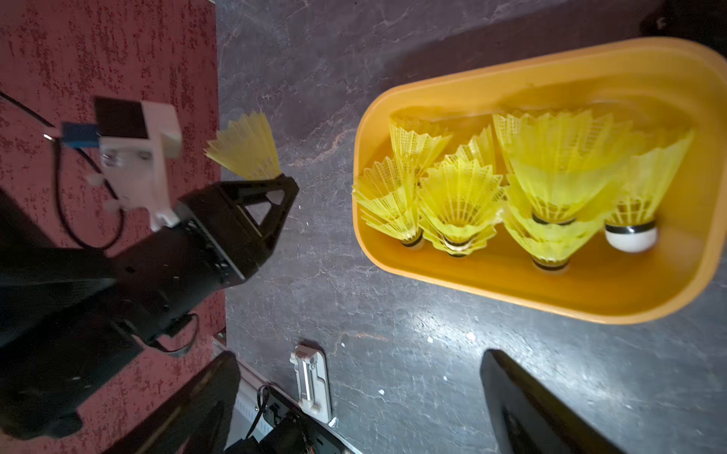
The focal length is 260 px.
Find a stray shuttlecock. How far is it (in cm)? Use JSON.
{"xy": [460, 191], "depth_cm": 22.1}
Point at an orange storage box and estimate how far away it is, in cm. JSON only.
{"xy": [657, 81], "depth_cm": 15.6}
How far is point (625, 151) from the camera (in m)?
0.145
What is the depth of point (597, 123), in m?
0.160
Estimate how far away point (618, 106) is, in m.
0.192
